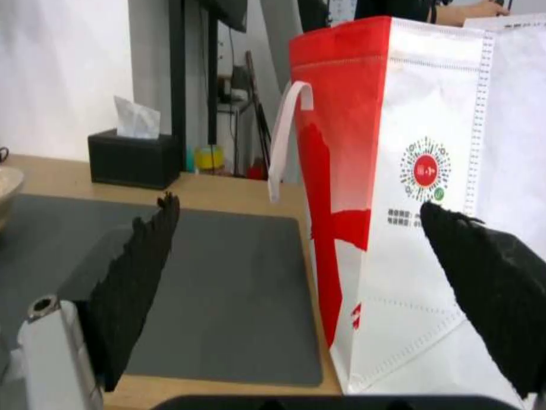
Q1. Note to self: check how much farther pixel 366,318 is from the camera than pixel 489,313. (Unit: centimeters) Answer in JSON.
A1. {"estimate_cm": 20.4}

Q2. I need the actual distance from pixel 255,98 to pixel 489,313, not the on-screen one. (Unit: centimeters) Answer in JSON.
A2. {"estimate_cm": 282.3}

Q3. In this image, is pixel 430,300 over 20 cm away from the camera? Answer in JSON.
A3. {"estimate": true}

Q4. If you measured straight from pixel 366,318 to pixel 430,300 with a ruler, what would you get? (Unit: centimeters) Answer in JSON.
A4. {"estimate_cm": 6.2}

Q5. Estimate the camera's range to pixel 392,131. (Unit: centimeters) Answer in JSON.
A5. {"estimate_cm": 25.9}

Q6. Distance, pixel 336,239 to pixel 485,155? (Unit: centimeters) Answer in JSON.
A6. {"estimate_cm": 14.5}

Q7. Which of pixel 485,155 and pixel 255,98 is at the front, depth-wise? Answer in JSON.
A7. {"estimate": "pixel 485,155"}

Q8. How far away does pixel 336,239 sit from the point where this was shot? (Unit: centimeters) Answer in JSON.
A8. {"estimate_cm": 30.2}

